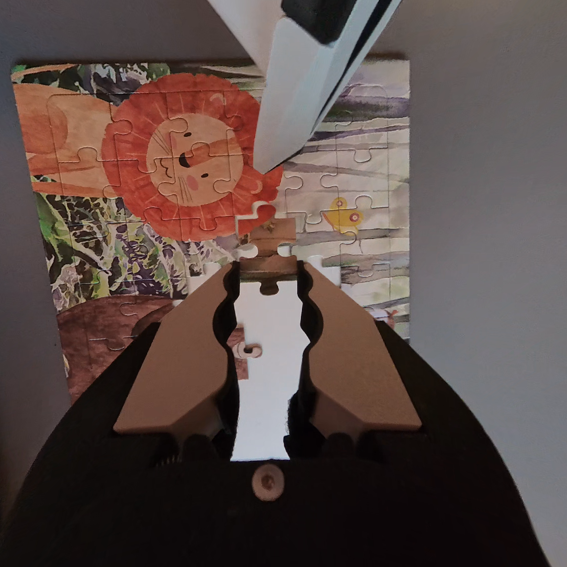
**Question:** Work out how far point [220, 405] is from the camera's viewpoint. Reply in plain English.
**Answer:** It's about 6.9 cm away.

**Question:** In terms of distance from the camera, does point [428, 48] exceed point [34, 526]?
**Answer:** Yes

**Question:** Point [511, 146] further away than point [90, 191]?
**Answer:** Yes

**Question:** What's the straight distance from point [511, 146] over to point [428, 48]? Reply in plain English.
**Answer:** Roughly 7.7 cm in a straight line.

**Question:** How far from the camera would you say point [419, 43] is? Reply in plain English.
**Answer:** Looks like 16.6 cm.

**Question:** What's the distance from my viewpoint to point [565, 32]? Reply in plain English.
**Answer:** That's 17.4 cm.

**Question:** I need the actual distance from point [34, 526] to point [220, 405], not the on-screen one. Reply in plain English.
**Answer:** It comes to 3.7 cm.

